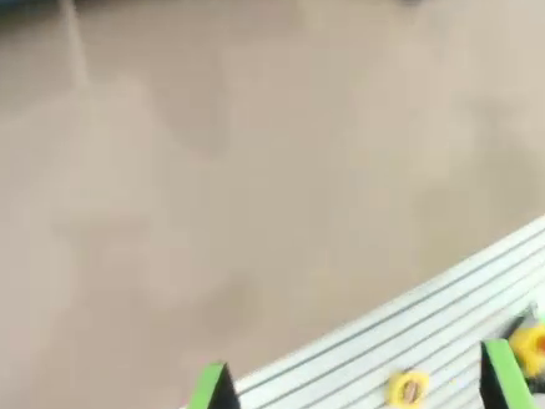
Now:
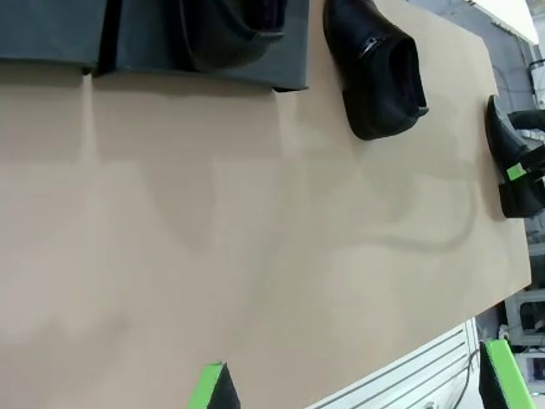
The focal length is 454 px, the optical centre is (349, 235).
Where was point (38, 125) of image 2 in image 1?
[24, 63]
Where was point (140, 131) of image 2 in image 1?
[133, 40]
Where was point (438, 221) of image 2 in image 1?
[519, 89]
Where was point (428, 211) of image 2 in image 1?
[505, 78]
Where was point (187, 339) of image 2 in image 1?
[214, 250]
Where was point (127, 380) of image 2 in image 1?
[151, 303]
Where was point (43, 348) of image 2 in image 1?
[57, 282]
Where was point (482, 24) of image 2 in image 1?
out of view
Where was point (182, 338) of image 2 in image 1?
[208, 250]
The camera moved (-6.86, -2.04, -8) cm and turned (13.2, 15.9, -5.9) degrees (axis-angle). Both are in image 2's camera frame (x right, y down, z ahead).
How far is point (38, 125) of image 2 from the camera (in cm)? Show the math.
In image 1: (24, 63)
Lens distortion: too large to triangulate
Depth by eye ≈ 32.0 cm
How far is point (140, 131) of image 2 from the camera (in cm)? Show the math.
In image 1: (133, 40)
Lens distortion: too large to triangulate
Depth by eye ≈ 39.5 cm
